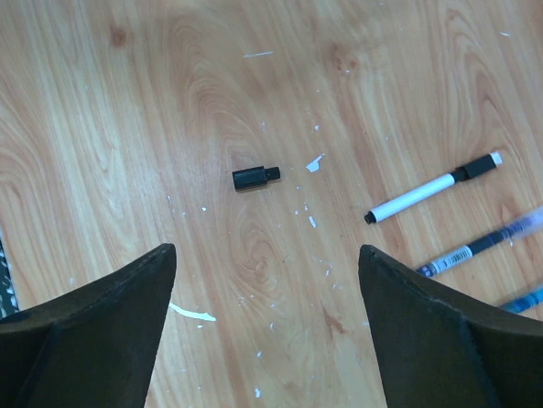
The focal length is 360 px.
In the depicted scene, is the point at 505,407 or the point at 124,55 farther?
the point at 124,55

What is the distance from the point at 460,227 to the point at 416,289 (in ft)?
0.656

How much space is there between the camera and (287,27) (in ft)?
0.894

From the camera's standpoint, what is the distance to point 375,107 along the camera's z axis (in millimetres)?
272

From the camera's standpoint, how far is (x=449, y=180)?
260 millimetres

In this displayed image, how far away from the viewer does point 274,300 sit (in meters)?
0.252

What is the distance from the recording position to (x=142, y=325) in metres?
0.109

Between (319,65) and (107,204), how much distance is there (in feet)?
0.613

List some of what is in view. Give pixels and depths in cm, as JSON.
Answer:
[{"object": "short black pen cap", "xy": [255, 177], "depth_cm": 24.9}]

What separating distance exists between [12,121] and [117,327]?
23.4 centimetres

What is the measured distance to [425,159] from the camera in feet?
0.888

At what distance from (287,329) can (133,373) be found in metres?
0.162

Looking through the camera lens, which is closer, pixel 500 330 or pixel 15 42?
pixel 500 330

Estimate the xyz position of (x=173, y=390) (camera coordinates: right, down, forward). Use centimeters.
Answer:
(-6.7, 12.7, 24.1)

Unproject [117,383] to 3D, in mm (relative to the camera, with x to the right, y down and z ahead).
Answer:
(-40, 47, 92)

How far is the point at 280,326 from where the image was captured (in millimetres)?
251

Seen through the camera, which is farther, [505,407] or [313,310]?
[313,310]

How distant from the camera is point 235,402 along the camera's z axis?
0.800 ft
